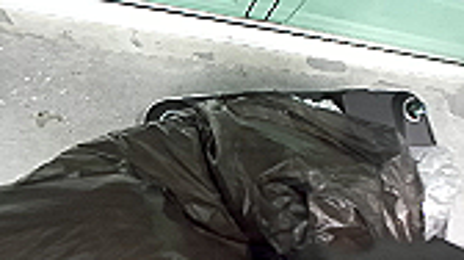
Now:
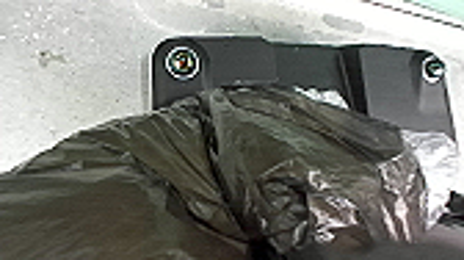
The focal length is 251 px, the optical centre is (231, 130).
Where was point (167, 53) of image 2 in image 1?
[161, 113]
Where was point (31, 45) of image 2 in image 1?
[29, 107]
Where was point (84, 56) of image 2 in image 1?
[80, 114]
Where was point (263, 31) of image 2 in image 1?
[252, 78]
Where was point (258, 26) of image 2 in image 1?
[246, 73]
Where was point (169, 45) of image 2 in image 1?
[161, 107]
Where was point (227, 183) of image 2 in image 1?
moved
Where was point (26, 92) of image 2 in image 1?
[23, 153]
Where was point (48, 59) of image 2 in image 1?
[45, 119]
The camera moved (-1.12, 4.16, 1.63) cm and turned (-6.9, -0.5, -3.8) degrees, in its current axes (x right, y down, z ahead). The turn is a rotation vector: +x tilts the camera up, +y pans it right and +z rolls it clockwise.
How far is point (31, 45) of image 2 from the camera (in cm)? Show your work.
In image 1: (29, 107)
Lens distortion: small
With the camera's turn undone = (29, 107) rotated by (6.9, 0.5, 3.8) degrees = (31, 63)
Shift in y = 63 − 45 = 18 px
Pixels from centre = 63 − 130 = -67 px
Depth = (focal length × move down − pixels from centre × move ahead) / shift = (251 × 4.16 − (-67) × 1.63) / 18 = (1044.16 − (-109.21)) / 18 = 1153.37 / 18 = 64.1 cm
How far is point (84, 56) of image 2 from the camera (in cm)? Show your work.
In image 1: (80, 114)
Lens distortion: small
With the camera's turn undone = (80, 114) rotated by (6.9, 0.5, 3.8) degrees = (83, 73)
Shift in y = 73 − 56 = 17 px
Pixels from centre = 73 − 130 = -57 px
Depth = (focal length × move down − pixels from centre × move ahead) / shift = (251 × 4.16 − (-57) × 1.63) / 17 = (1044.16 − (-92.91)) / 17 = 1137.07 / 17 = 66.9 cm
